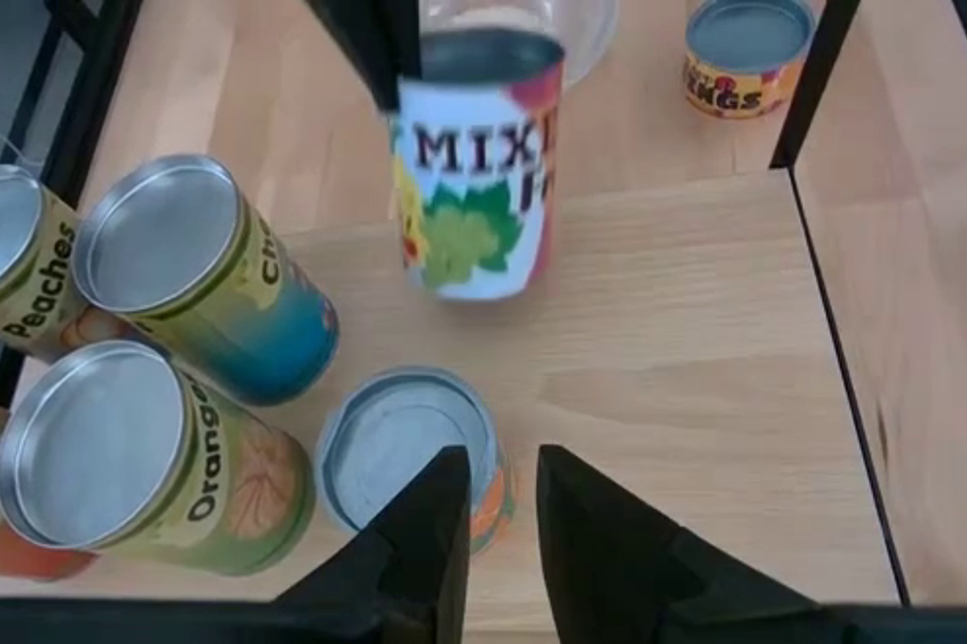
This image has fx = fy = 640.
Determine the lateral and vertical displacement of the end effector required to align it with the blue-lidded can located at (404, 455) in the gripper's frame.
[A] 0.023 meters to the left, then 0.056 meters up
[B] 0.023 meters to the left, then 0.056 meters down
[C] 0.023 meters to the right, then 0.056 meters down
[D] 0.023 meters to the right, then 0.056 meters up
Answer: B
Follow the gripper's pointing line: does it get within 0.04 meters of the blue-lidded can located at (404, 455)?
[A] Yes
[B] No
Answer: B
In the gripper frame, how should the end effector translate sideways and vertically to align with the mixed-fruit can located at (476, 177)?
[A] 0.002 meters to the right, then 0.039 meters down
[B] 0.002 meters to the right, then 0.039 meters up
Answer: B
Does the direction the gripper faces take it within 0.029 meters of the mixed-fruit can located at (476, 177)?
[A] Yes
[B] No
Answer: B
